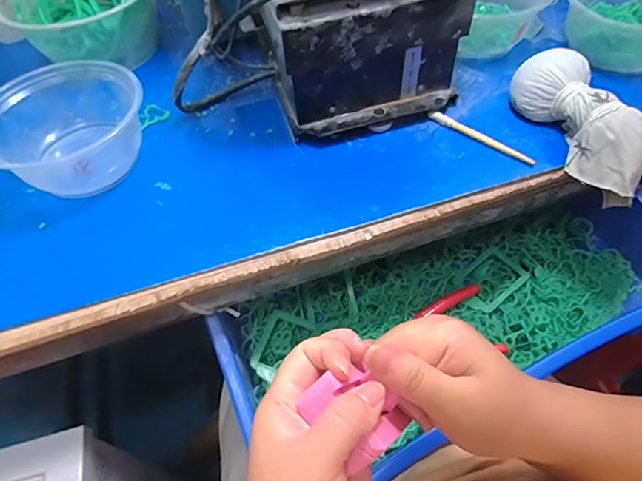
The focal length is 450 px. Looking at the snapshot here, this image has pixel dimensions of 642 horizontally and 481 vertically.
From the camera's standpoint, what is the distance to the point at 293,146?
41.2 cm

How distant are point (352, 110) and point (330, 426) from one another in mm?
289

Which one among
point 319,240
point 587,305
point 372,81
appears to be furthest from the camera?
point 587,305

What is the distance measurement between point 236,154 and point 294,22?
0.417ft

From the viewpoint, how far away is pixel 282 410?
228mm

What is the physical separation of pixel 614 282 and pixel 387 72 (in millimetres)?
314

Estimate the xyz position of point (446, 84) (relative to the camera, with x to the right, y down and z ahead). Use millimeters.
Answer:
(118, -145, 418)

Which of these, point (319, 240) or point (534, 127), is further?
point (534, 127)

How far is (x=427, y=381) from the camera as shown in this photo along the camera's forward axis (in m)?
0.220

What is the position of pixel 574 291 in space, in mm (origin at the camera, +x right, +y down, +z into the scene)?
(257, 52, 450)

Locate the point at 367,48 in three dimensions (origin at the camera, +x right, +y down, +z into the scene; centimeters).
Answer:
(3.8, -15.4, 36.1)

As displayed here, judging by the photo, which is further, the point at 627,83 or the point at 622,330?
the point at 627,83

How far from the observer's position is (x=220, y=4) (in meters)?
0.460

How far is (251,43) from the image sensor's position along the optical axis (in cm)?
51.1

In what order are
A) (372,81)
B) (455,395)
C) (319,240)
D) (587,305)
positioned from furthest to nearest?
1. (587,305)
2. (372,81)
3. (319,240)
4. (455,395)

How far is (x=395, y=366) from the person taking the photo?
0.222 metres

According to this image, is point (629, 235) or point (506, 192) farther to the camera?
point (629, 235)

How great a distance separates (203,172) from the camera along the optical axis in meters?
0.399

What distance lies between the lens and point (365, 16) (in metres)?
0.337

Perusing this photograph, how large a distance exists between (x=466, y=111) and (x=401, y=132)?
0.069 m

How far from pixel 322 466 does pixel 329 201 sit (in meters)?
0.220

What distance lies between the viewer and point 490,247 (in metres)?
0.478

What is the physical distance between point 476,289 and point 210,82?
35.0cm
